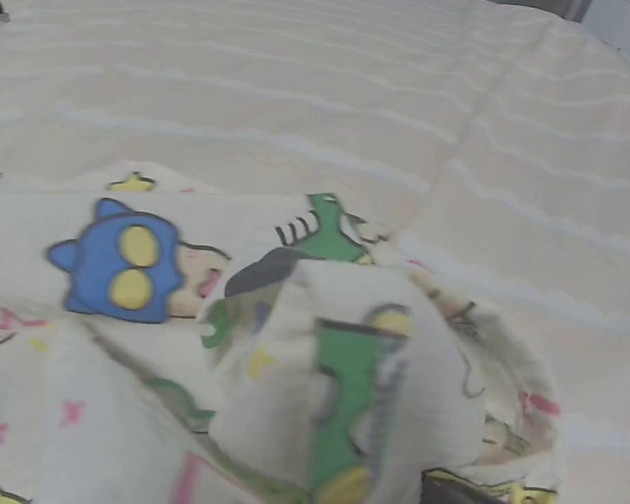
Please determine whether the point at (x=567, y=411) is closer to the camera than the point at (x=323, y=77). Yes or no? Yes.
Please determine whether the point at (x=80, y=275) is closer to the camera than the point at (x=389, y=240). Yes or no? Yes.
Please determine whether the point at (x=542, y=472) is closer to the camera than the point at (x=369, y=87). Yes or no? Yes.
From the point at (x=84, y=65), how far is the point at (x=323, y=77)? Roughly 8.7 inches.
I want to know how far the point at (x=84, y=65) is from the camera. Roughly 10.8 inches.
